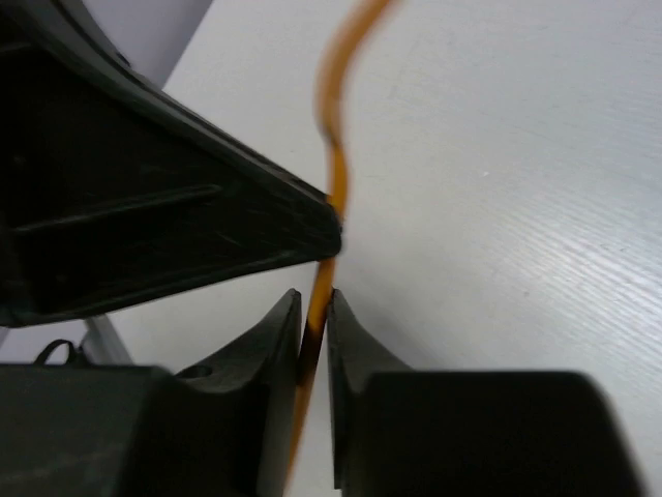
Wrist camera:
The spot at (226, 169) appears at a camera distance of 10.6 cm.
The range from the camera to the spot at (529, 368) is 24.5 cm.
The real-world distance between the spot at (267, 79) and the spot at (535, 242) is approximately 34.3 cm.
